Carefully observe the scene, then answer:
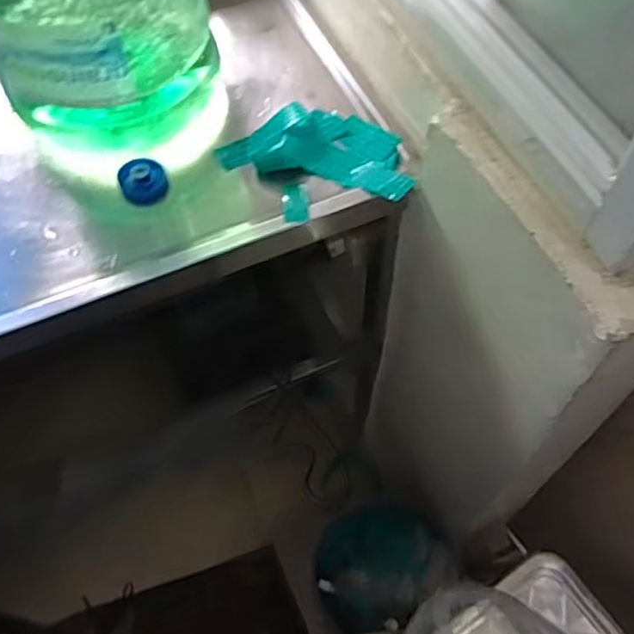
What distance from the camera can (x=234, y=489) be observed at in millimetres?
1405

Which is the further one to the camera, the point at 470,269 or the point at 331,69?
the point at 331,69

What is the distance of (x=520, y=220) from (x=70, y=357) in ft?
2.774

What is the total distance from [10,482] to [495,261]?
0.882 m

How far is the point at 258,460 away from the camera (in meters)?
1.406

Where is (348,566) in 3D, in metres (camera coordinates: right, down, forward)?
(0.054, 0.417, 1.105)

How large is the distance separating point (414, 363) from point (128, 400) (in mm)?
558

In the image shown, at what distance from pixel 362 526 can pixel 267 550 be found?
30.1cm

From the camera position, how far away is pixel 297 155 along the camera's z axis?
2.504 feet

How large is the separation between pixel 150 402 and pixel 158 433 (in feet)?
0.225

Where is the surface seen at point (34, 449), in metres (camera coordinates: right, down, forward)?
(-0.478, 0.225, 1.135)

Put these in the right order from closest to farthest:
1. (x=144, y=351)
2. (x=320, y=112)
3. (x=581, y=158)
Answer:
(x=581, y=158) → (x=320, y=112) → (x=144, y=351)

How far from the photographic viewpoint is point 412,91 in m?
0.738

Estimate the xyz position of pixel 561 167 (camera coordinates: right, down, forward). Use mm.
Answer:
(214, -131, 575)

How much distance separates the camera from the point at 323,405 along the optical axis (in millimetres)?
1384

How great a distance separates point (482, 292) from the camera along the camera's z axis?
0.707 m

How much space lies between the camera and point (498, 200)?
0.614 m

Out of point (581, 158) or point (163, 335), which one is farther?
point (163, 335)

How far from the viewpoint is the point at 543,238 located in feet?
1.908

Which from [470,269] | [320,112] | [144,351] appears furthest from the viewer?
[144,351]

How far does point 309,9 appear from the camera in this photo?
907mm

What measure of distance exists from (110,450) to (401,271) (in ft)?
2.228

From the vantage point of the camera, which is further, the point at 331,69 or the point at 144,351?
the point at 144,351
